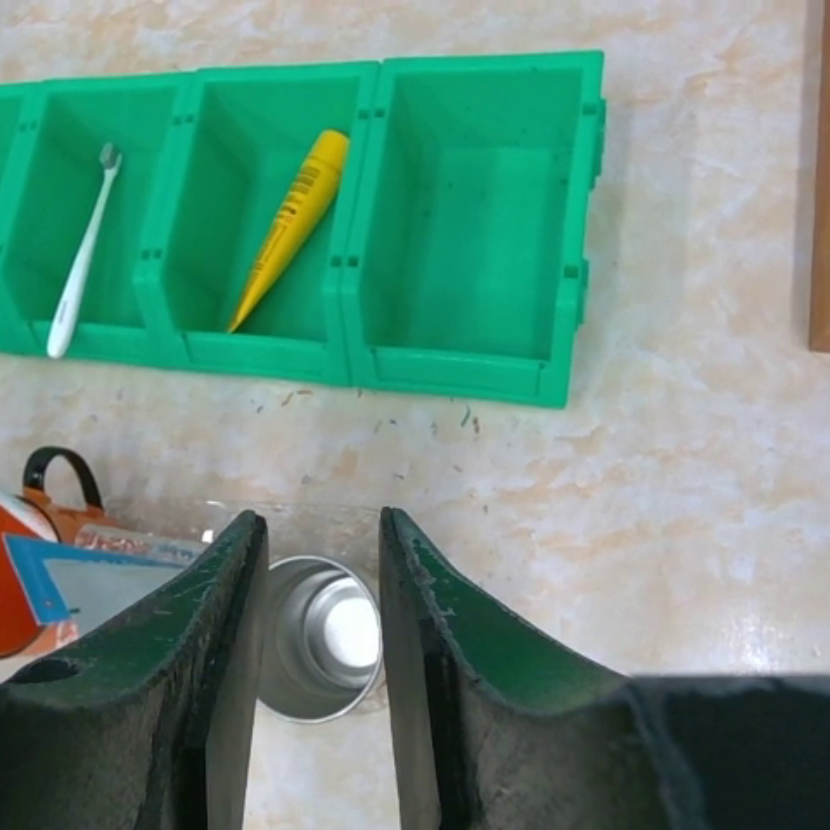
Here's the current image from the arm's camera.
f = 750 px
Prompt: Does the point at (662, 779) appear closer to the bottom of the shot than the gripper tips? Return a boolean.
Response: True.

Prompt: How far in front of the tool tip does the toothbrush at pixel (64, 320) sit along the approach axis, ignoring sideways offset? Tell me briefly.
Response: Approx. 11.0 inches.

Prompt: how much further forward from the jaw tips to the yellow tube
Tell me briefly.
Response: 13.2 inches ahead.

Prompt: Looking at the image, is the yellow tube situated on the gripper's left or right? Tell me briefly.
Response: Left, I think.

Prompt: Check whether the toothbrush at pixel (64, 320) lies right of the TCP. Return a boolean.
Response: false

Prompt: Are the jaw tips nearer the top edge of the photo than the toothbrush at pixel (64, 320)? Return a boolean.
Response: False.

